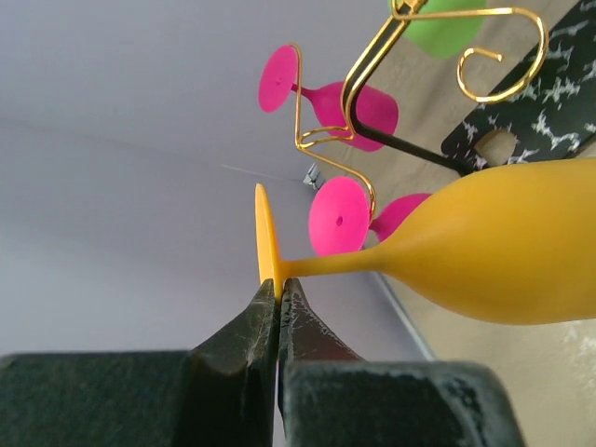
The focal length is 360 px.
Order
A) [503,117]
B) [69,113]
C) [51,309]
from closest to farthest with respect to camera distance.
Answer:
1. [51,309]
2. [503,117]
3. [69,113]

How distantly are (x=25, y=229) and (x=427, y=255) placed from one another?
47.9 cm

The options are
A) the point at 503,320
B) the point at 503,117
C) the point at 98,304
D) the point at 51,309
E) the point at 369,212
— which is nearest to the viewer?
the point at 503,320

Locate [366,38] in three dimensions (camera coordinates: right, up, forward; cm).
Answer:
(12.2, 35.9, 68.6)

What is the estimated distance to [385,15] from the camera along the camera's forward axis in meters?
0.667

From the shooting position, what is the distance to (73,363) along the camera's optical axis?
3.3 cm

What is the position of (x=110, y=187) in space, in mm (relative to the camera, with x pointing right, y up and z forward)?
(-296, 60, 554)

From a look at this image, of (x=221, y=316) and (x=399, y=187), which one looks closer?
(x=221, y=316)

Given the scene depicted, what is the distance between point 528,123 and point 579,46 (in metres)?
0.093

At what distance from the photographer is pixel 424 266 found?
15.6 centimetres

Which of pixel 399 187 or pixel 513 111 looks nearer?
pixel 513 111

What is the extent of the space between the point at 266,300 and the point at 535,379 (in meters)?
0.463

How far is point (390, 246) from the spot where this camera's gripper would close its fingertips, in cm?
5.3

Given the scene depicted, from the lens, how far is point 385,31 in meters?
0.300

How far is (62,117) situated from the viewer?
58.3 cm

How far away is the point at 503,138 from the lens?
18.80 inches

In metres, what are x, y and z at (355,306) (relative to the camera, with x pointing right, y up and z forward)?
(0.090, -0.137, 0.620)

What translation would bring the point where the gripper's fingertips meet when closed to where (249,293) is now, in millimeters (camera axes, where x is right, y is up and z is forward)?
(-70, -74, 384)

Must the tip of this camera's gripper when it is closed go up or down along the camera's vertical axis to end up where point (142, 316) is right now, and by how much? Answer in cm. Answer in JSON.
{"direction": "down", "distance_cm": 8.0}

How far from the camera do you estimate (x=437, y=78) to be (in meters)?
0.587

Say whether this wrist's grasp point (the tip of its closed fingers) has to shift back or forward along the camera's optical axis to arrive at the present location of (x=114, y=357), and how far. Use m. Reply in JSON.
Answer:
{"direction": "back", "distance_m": 0.115}

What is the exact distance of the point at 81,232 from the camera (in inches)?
18.45

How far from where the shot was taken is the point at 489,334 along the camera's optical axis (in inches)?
19.06

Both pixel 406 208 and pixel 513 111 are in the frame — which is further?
pixel 513 111

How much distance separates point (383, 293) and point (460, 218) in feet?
1.734

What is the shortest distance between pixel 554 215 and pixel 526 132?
1.224 feet

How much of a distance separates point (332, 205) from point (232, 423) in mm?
274
